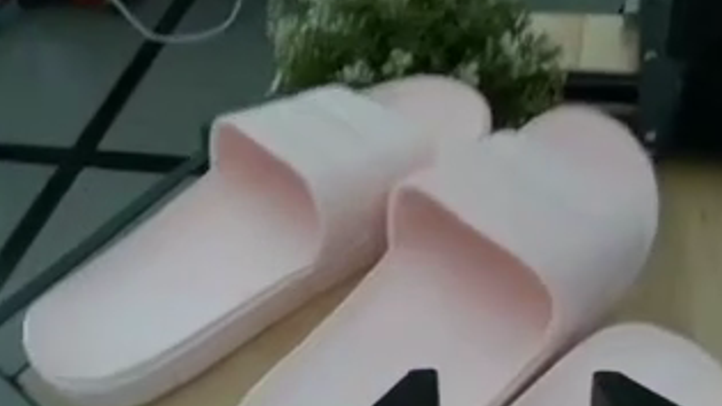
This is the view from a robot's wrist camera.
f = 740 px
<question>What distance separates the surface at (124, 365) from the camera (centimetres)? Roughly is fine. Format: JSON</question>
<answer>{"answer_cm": 32}</answer>
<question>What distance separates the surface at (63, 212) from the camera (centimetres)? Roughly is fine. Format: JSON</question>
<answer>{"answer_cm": 193}</answer>
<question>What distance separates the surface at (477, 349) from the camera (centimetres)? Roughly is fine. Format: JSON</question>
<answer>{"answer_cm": 30}</answer>
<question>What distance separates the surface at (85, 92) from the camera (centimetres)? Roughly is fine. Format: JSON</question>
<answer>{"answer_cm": 227}</answer>
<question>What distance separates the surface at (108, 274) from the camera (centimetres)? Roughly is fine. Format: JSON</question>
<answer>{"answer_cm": 36}</answer>
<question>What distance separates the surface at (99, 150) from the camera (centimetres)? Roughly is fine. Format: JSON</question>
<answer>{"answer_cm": 208}</answer>
